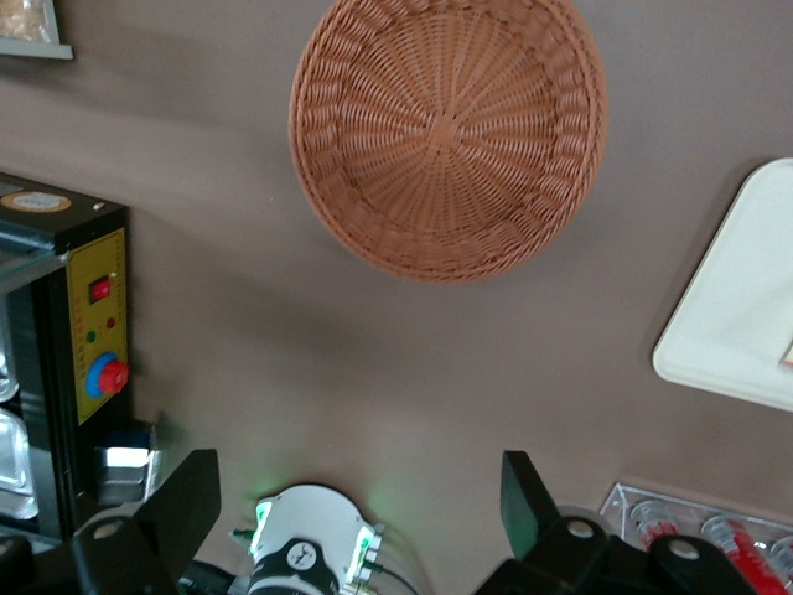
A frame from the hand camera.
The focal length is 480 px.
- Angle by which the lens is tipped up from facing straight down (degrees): 26
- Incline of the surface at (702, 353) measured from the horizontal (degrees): 1
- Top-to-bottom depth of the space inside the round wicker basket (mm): 46
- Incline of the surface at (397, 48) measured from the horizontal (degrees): 1
